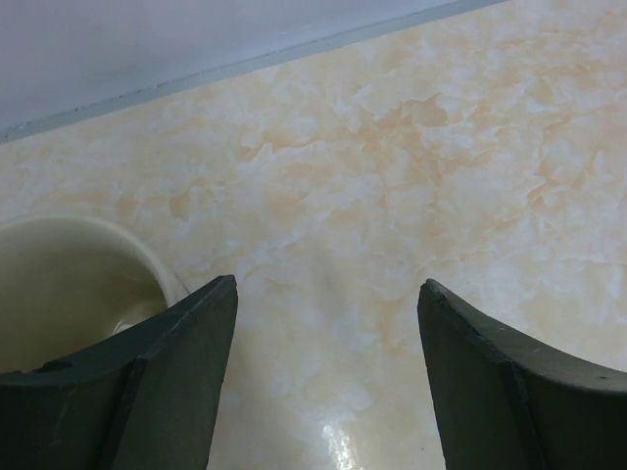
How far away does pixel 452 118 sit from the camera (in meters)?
0.329

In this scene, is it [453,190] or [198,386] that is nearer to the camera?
[198,386]

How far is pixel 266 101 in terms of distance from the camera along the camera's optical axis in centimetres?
32.7

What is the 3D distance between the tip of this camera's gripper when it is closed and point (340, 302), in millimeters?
139

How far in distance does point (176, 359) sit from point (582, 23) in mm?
435

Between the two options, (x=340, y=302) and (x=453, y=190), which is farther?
(x=453, y=190)

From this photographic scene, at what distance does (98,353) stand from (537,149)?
1.104ft

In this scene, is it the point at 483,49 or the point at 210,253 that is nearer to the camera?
the point at 210,253

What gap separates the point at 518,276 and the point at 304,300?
152 millimetres

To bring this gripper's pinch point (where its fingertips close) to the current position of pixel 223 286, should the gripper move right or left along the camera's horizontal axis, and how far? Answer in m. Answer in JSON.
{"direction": "left", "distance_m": 0.032}

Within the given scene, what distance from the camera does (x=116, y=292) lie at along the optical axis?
24.4 cm

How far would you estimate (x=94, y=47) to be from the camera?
0.291 metres

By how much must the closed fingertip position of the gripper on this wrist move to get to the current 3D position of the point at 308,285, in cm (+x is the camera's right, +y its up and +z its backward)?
(-0.7, -1.5, -13.8)

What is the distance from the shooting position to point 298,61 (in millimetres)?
339

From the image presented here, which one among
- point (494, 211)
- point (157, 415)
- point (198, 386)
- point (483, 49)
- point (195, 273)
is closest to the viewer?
point (157, 415)

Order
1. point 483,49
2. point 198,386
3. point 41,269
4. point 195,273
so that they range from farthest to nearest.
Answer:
point 483,49 → point 195,273 → point 41,269 → point 198,386

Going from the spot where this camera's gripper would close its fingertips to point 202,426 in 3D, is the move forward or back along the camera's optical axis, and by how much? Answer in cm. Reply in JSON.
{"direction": "back", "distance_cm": 3.8}

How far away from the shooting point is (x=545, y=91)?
1.115 ft

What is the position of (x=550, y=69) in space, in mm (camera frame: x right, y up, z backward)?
(198, 139, -347)

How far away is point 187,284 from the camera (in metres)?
0.284

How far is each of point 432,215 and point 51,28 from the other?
0.915ft

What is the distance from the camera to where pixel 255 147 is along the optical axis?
1.034ft

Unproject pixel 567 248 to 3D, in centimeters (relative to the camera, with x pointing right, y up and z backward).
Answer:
(18.5, -1.0, -30.2)

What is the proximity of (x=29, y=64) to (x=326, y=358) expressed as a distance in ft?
0.912

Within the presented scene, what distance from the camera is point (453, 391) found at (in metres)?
0.107

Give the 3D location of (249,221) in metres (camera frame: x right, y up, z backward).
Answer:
(-0.045, 0.009, -0.298)

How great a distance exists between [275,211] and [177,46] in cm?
14.6
